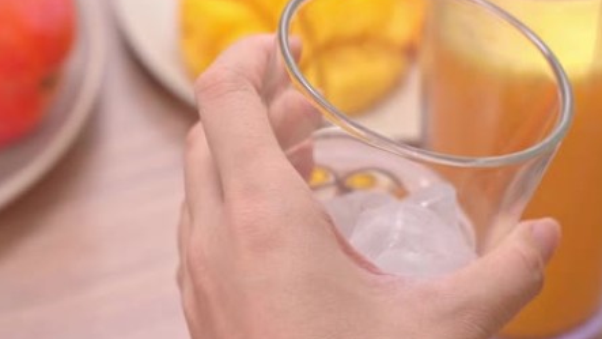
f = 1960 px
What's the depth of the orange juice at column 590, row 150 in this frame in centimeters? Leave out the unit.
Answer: 65.9
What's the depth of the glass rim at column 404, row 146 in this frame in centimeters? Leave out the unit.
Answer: 53.6
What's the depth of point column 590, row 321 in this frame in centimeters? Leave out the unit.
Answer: 73.2
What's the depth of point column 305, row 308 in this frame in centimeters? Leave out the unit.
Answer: 51.9
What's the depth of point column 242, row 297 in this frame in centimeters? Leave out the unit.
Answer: 52.8
